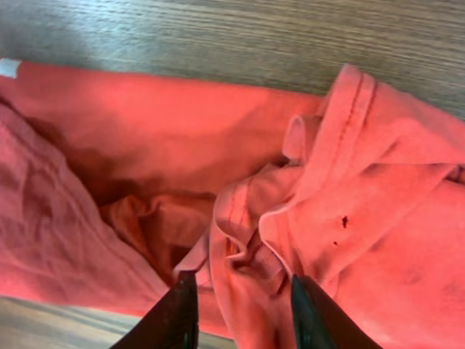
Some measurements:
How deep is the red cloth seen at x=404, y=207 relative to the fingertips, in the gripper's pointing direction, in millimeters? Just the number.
37

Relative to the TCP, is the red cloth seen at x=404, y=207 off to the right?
yes

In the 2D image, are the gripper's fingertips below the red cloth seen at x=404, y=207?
yes

